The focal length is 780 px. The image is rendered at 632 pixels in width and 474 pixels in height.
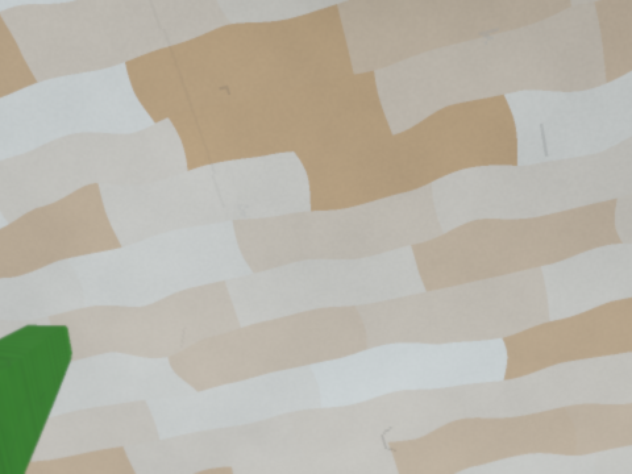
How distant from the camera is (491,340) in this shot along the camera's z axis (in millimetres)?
195

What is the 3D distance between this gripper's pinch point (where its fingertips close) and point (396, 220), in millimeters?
70

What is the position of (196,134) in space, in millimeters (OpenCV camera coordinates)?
(-27, -23, 179)

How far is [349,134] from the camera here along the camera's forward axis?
176 mm

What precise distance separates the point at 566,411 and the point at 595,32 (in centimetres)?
9.8

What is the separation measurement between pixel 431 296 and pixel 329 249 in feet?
0.092

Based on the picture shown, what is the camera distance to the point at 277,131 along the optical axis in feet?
0.581

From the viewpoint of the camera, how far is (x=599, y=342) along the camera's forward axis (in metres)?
0.192

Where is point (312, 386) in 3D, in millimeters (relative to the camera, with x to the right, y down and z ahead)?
(-1, 40, 206)

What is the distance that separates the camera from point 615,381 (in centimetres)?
19.6

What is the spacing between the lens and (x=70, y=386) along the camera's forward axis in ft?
0.701

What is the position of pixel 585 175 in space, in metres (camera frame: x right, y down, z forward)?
(0.061, -0.014, 0.174)

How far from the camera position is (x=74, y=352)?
0.209 meters

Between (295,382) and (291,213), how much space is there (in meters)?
0.049

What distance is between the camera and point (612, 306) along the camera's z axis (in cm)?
18.7

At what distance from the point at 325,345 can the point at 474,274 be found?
0.140 feet

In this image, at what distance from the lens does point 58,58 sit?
17.5 centimetres

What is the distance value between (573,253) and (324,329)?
0.064 m

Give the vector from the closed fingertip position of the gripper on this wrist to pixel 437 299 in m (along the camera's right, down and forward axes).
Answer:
(0.022, -0.001, 0.074)

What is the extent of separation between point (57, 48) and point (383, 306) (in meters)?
0.097
